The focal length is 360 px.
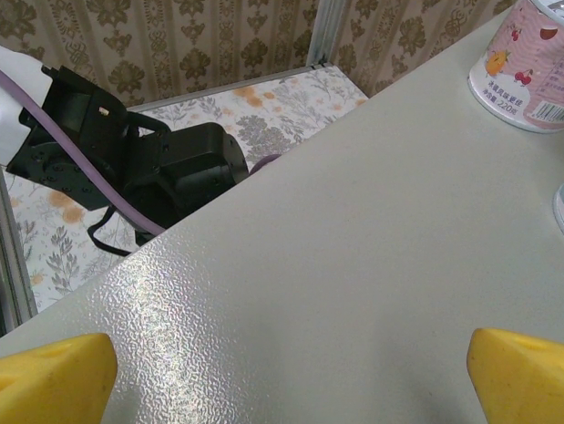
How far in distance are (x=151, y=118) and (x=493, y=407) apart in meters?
0.317

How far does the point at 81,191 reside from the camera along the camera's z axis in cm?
26.7

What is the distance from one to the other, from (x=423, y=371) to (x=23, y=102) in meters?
0.261

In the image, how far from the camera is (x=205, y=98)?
2.367 feet

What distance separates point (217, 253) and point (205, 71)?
72.9cm

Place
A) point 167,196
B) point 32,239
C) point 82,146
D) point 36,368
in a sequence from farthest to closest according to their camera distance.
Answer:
point 32,239 → point 167,196 → point 82,146 → point 36,368

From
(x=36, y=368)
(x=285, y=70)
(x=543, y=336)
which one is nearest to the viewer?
(x=36, y=368)

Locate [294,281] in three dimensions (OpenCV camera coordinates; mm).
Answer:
(5, 28, 143)

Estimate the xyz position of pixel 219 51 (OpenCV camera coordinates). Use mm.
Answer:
(-134, -343, 760)

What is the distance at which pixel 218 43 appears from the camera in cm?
74.5

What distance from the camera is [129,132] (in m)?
0.305

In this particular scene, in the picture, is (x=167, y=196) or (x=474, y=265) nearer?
(x=474, y=265)

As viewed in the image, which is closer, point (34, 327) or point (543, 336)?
point (34, 327)

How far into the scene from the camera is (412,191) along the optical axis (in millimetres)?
180

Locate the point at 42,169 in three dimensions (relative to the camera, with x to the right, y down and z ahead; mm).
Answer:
(-168, -30, 250)

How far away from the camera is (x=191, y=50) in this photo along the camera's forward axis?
72.6 centimetres

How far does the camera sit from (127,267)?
0.447 ft

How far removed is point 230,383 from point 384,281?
0.073 meters

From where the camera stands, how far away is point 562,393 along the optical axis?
63 millimetres

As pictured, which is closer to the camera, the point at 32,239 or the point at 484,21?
the point at 32,239

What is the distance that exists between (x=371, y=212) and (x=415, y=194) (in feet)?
0.093

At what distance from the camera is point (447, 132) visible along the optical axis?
0.696 feet

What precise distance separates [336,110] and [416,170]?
60.2 cm
